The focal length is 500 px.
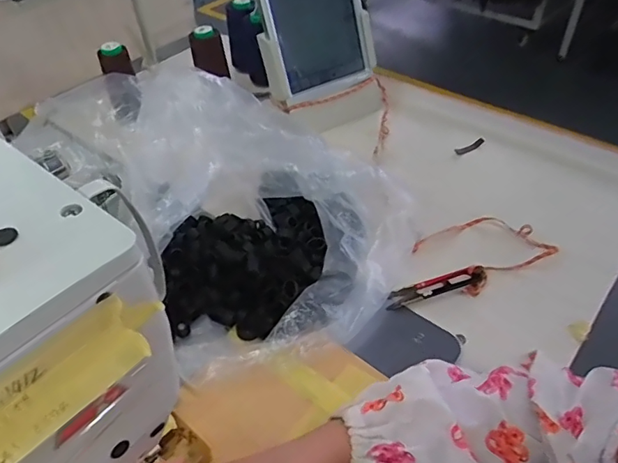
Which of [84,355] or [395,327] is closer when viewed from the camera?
[84,355]

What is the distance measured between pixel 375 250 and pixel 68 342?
36.6cm

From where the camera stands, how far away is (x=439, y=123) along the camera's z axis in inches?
29.65

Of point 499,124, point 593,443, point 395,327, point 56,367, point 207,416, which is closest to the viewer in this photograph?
point 56,367

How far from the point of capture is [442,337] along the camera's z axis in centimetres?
48.0

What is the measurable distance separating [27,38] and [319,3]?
51.4 cm

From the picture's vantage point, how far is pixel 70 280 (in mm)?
209

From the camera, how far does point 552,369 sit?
0.371 m

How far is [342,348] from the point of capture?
1.507 ft

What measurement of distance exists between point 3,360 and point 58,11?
0.914 meters

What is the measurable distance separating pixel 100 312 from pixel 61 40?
89.9cm

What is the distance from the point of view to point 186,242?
1.733 ft

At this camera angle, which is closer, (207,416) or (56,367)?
(56,367)

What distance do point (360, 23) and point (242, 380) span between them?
51.7cm

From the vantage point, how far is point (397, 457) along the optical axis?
323mm

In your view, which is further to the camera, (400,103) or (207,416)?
(400,103)

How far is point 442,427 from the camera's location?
0.331 meters

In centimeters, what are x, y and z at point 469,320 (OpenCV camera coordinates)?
(15.6, 8.7, 49.3)

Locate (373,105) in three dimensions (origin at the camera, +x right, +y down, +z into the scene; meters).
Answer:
(0.097, -0.189, 0.758)

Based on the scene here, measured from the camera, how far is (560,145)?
27.50 inches

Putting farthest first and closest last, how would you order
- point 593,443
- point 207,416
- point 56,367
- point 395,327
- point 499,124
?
point 499,124, point 395,327, point 207,416, point 593,443, point 56,367

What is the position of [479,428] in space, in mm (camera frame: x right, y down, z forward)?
(116, 134, 342)
